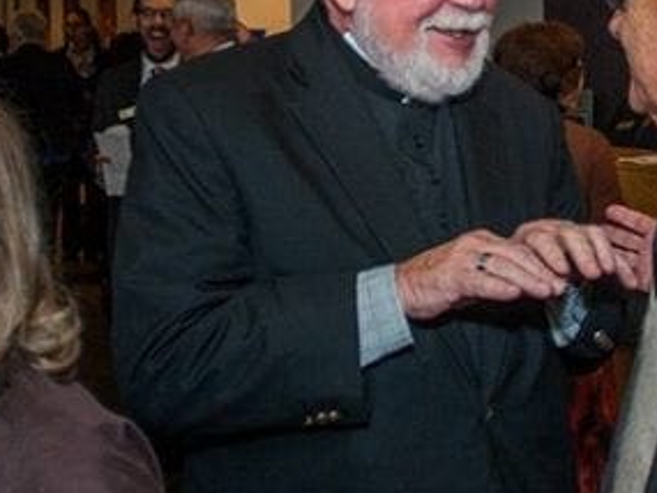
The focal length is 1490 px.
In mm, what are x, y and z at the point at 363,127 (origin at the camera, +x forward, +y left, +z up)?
(2127, -50, 170)

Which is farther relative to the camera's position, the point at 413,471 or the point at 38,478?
the point at 413,471

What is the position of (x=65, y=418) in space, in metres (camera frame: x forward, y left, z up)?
(1.48, 0.25, -0.17)

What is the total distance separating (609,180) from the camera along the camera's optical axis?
3979 mm

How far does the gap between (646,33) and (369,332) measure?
24.3 inches

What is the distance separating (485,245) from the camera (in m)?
1.86

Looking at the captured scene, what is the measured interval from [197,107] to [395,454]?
0.57m

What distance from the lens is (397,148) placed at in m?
2.19

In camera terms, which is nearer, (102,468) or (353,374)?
(102,468)

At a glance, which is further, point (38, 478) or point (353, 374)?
point (353, 374)

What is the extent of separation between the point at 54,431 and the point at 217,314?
2.04ft

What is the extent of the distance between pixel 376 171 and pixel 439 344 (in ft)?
0.85

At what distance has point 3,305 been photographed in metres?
1.54

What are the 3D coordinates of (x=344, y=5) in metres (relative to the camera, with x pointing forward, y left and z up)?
(2.17, -0.02, 0.35)

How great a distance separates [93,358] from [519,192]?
555cm

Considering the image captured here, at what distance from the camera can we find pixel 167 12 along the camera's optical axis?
7443mm

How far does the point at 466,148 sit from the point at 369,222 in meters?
0.24

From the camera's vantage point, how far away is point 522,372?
2.16 m

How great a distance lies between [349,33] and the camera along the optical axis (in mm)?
2205

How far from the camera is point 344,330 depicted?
6.55ft

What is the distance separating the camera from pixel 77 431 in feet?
4.78
